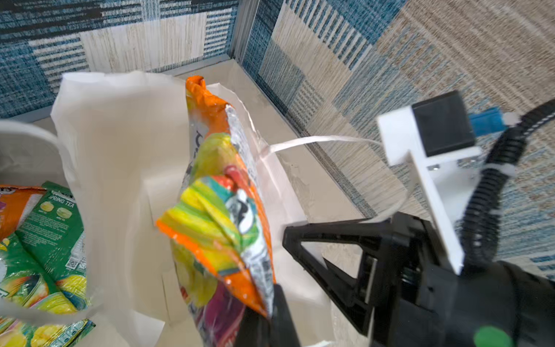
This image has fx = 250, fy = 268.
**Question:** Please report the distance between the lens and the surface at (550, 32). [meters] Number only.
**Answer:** 0.300

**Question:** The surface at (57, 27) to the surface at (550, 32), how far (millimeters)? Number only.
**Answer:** 682

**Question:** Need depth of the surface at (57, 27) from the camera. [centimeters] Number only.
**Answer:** 36.4

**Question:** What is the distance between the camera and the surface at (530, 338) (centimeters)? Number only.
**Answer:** 13.1

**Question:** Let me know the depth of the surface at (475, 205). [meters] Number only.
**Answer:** 0.140

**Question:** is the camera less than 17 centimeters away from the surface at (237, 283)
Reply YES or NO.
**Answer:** YES.

